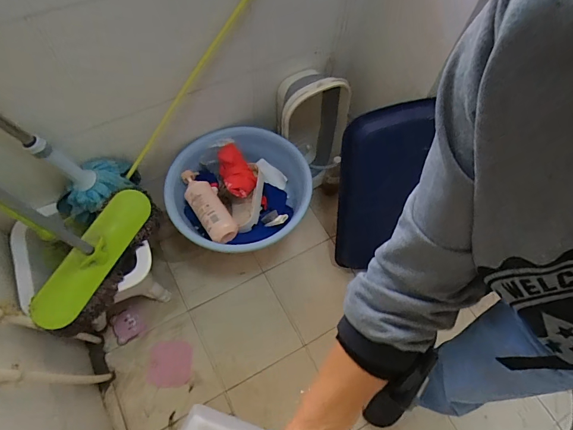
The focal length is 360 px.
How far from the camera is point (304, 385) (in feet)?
3.88

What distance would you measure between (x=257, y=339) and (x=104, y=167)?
2.462 feet

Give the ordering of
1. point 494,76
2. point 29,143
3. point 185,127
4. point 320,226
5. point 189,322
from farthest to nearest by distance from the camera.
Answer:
1. point 320,226
2. point 189,322
3. point 185,127
4. point 29,143
5. point 494,76

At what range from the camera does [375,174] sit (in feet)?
3.83

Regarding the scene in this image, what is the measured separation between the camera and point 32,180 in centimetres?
112.1

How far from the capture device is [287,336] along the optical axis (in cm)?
127.6

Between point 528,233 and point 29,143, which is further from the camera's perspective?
point 29,143

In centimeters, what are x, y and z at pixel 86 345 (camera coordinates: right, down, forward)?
(-67.9, 44.3, 121.8)

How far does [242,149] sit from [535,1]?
1.00 metres

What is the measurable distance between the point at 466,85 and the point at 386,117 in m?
0.79

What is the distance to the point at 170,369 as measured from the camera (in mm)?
1228

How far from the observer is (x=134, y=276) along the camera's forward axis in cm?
101.2

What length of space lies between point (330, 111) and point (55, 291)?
1138 mm

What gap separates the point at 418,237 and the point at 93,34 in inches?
38.38

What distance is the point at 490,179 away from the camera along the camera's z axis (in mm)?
271

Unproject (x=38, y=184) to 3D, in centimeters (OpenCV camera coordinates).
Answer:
(-78.4, -9.7, 113.6)

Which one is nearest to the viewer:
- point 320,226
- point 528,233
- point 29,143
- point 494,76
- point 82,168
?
point 494,76

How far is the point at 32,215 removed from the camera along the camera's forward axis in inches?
32.94

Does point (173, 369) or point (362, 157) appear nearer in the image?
point (362, 157)

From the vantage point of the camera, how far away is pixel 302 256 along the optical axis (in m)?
1.41

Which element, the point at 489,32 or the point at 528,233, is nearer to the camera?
the point at 489,32

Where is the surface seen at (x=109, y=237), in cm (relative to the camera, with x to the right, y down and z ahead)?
(-48.2, 6.1, 97.8)

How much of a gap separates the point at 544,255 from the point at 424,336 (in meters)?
0.14
